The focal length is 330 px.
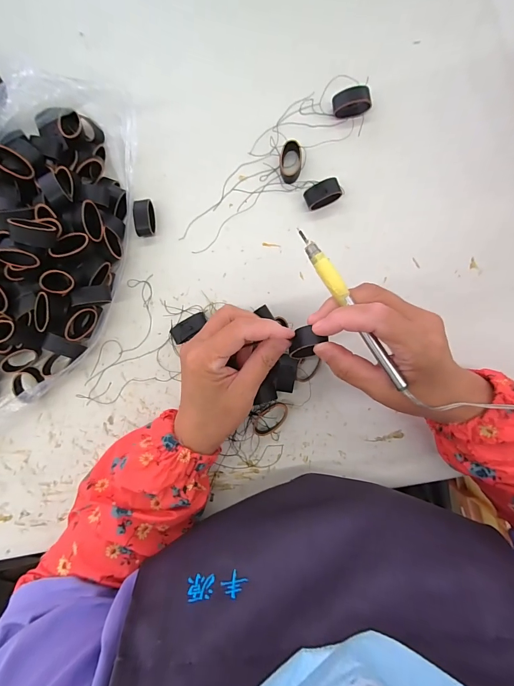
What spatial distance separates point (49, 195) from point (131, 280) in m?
0.110

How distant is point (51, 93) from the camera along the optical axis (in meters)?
0.315

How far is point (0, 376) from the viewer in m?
0.375

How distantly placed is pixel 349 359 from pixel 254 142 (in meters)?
0.277

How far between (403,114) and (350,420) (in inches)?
13.10

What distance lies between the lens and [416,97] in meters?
0.351

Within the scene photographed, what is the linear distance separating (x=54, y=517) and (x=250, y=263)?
354 millimetres

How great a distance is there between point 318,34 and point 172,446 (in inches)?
18.45

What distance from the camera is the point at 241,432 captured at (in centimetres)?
35.2

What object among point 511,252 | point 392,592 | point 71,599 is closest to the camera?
point 392,592

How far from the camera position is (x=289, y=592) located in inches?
8.14

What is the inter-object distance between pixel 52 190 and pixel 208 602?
38.2 centimetres

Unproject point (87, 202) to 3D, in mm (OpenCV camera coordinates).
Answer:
(-173, -143, 334)

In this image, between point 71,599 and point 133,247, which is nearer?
point 71,599

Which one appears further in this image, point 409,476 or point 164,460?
point 409,476

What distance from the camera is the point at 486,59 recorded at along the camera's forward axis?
0.342 m

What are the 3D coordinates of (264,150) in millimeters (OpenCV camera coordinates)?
(9, -215, 366)

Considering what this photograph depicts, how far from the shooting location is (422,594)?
19.7cm

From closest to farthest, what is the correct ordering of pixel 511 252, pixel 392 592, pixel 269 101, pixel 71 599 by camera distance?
pixel 392 592 → pixel 71 599 → pixel 511 252 → pixel 269 101

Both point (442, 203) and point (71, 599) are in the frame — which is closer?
point (71, 599)

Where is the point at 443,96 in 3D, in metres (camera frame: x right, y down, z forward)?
(0.198, -0.261, 0.347)

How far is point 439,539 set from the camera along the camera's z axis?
229 millimetres

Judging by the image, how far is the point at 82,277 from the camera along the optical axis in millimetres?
340
